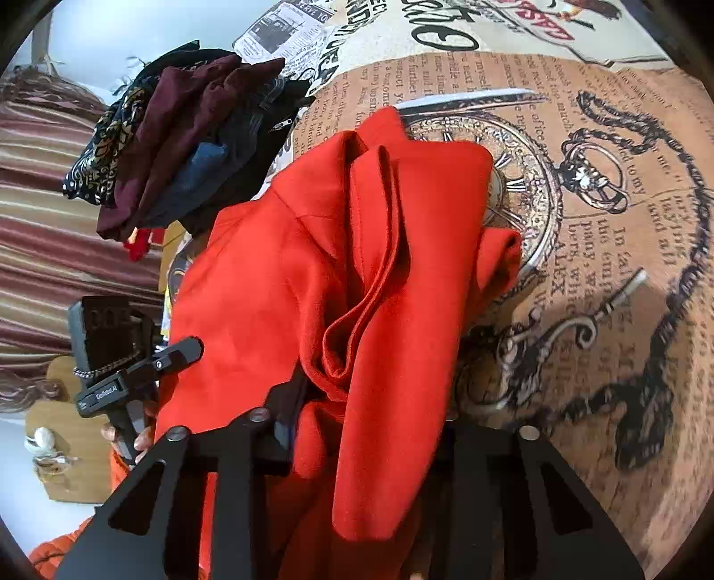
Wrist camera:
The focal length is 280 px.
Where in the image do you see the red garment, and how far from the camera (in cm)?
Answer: (357,268), 10.1 cm
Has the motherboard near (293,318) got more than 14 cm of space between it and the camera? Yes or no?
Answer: I don't see any motherboard in this image.
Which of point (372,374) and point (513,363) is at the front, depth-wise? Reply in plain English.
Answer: Of point (372,374) and point (513,363), the shallower in depth is point (372,374).
